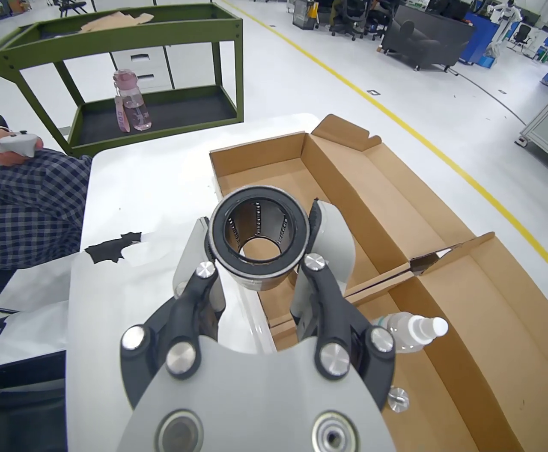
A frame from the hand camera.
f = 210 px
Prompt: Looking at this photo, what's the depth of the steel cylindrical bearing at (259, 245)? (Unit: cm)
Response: 36

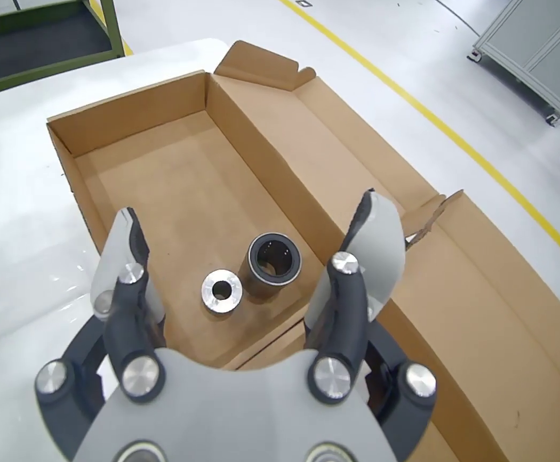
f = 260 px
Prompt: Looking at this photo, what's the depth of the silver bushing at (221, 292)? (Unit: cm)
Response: 25

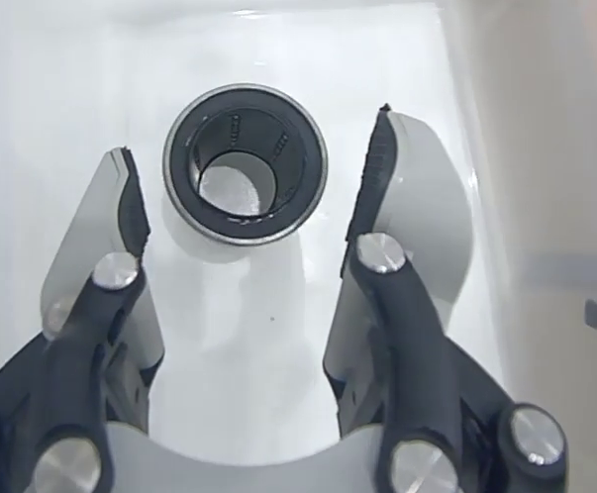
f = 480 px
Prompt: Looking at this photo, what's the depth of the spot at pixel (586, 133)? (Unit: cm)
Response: 16

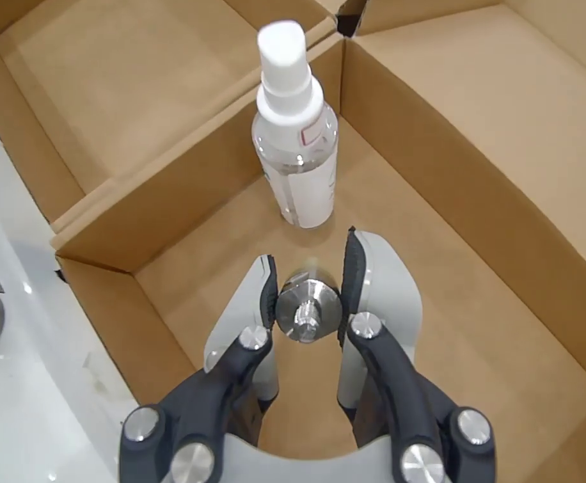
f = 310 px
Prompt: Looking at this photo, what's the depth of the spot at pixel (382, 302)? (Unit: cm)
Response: 10

